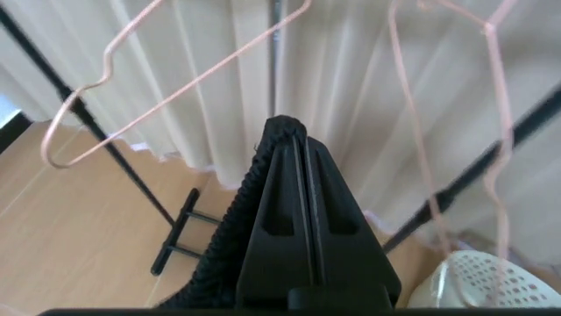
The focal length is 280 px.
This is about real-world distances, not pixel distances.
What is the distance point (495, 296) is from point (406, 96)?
0.884m

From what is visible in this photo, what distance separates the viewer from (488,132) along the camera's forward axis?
664 mm

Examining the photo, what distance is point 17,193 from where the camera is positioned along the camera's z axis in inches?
53.16

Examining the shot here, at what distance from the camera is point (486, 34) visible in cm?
50.2

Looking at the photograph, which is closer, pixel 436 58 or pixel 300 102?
pixel 436 58

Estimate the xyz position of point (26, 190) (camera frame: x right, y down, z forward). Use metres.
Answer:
(-1.218, 0.163, 1.358)

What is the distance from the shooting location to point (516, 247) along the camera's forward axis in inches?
41.64

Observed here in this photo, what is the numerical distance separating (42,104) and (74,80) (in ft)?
1.494

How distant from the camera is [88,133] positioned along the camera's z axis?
61.55 inches

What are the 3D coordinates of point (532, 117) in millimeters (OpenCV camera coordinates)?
(259, -41, 289)

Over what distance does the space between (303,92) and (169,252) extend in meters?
0.898

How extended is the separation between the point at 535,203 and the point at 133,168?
161.7cm

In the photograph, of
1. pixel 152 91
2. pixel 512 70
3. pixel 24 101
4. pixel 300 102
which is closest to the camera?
pixel 512 70

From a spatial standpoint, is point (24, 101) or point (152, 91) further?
point (24, 101)

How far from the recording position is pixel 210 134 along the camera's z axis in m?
1.047

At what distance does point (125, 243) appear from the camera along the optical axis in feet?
4.036

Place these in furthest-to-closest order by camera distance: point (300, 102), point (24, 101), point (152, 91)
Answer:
point (24, 101) > point (152, 91) > point (300, 102)

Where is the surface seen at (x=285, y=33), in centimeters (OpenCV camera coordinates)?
(1.2, -26.0, 60.1)

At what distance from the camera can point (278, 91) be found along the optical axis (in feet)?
2.453

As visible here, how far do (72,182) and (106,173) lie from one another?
0.524ft

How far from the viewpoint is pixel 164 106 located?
109.1 cm

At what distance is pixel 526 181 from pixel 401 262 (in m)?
0.607
